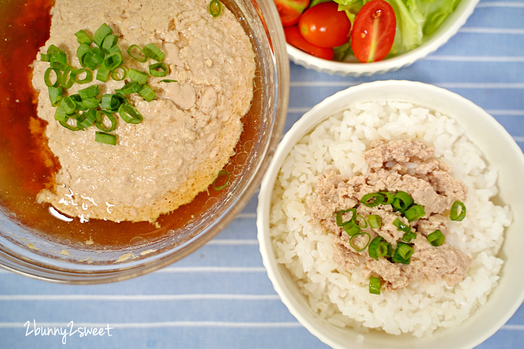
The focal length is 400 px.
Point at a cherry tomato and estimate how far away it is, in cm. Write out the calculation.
Position in the image: (305, 45)
Endpoints: (284, 31), (332, 58)
Apparent size = sqrt((332 - 284)^2 + (58 - 31)^2) = 55 px
Real size: about 2.5 cm
Distance = focal length * real size / apparent size = 400 * 2.5 / 55 = 18.2 cm
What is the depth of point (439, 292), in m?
0.168
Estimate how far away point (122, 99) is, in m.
0.134
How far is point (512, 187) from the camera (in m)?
0.170
